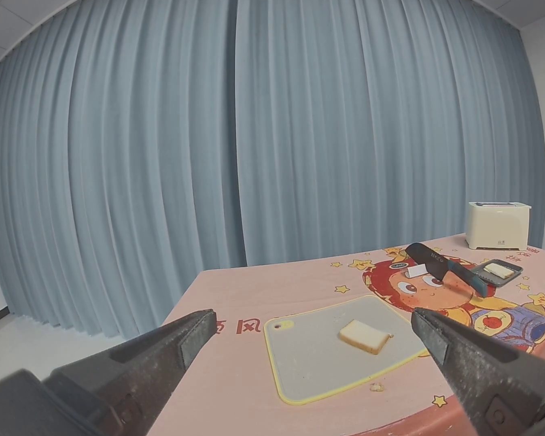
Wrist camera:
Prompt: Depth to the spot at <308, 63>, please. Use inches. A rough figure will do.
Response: 41

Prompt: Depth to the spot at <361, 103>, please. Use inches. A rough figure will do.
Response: 43

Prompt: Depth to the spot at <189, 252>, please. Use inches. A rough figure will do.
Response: 49

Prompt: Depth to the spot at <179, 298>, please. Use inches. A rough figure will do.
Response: 51

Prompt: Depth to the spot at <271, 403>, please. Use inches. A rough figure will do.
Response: 9

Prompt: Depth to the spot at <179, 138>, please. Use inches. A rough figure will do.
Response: 44

